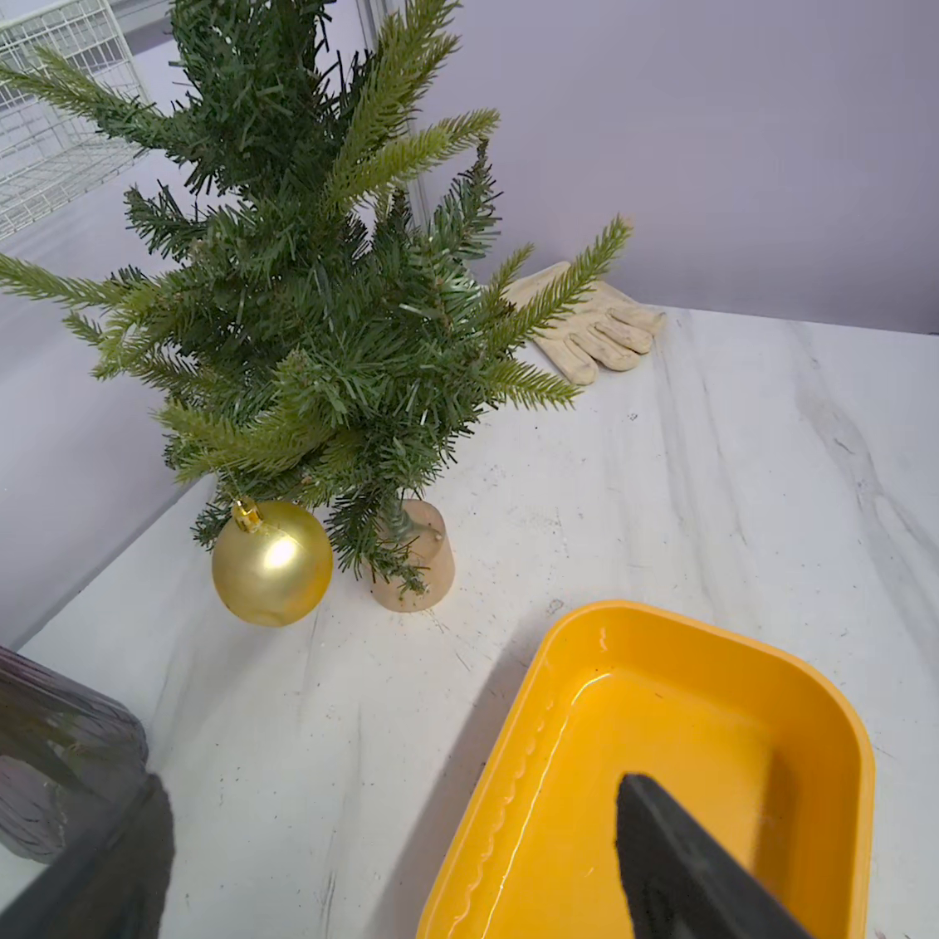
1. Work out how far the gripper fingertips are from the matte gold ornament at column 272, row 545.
6.7 inches
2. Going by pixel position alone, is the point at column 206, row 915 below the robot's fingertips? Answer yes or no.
Yes
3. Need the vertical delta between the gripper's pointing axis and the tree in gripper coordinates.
Up by 1.5 inches
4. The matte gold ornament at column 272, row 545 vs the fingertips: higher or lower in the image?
Higher
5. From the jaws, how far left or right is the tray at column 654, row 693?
Right by 6.7 inches
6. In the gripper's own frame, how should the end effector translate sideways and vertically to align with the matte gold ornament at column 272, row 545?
Left by 2.3 inches / down by 1.8 inches
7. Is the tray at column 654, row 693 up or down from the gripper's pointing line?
Down
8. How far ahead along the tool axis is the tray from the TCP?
8.4 inches
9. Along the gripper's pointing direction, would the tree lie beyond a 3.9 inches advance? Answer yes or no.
Yes
